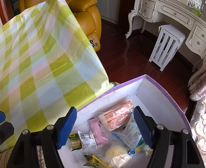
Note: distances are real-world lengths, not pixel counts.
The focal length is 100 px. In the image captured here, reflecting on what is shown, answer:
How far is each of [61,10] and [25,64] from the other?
0.209 metres

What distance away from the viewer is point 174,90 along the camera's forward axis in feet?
2.845

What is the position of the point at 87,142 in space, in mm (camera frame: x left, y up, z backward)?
(43, -154, -219)

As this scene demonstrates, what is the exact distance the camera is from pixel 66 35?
219 mm

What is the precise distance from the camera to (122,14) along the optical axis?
4.025 feet

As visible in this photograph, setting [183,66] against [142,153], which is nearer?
[142,153]

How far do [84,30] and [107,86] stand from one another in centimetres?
85.1

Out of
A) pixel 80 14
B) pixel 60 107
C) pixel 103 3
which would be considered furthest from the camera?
pixel 103 3

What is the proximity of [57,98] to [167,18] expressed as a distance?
1.555 meters

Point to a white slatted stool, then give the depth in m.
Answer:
(166,48), 0.781 m

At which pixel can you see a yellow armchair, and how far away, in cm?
(84, 12), 79.1 cm

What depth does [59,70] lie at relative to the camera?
8.61 inches

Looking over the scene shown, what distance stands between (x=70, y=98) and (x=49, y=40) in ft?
0.719

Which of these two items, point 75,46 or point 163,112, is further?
point 163,112

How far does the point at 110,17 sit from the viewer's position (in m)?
1.628

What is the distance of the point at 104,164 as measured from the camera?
18.8 centimetres

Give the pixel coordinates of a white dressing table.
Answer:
[175,17]

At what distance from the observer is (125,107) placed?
259mm

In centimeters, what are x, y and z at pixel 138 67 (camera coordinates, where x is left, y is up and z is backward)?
(-40.5, 19.2, -103.9)

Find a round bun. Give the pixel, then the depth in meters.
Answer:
[116,151], 0.204 meters

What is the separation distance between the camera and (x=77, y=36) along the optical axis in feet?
0.664
